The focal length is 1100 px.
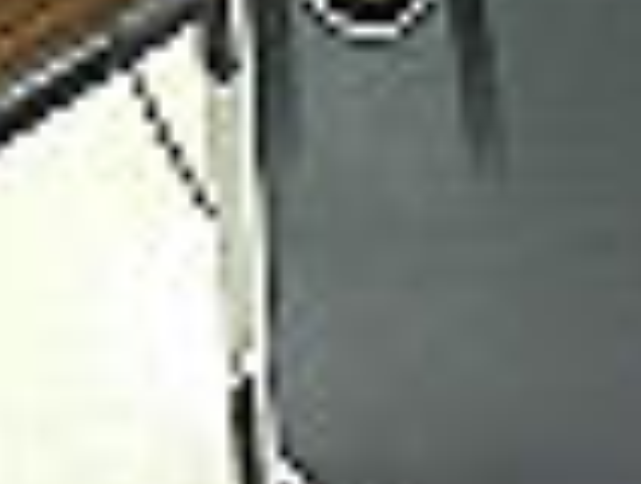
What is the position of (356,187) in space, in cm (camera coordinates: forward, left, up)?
(43.7, -1.5, 2.1)

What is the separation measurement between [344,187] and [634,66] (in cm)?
13.2

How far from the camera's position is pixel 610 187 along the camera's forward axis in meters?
0.43

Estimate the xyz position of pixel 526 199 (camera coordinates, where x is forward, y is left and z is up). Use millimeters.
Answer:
(434, -82, 17)

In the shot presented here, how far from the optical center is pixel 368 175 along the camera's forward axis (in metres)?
0.44

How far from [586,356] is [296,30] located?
174 mm

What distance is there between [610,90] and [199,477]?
0.40 meters

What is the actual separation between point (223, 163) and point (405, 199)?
7.7 cm

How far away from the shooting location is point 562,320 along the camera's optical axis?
0.42 meters

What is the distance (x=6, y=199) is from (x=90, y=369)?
4.74 inches

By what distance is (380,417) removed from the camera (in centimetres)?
41.2

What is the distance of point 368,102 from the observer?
0.44 meters

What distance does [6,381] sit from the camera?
74.0 centimetres

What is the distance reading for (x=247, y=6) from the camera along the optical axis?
1.487 ft

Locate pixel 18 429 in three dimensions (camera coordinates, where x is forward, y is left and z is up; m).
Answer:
(0.737, 0.177, -0.113)

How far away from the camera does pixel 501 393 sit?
0.41m

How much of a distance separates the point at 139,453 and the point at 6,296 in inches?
5.05

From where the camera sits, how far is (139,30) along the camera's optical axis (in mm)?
767
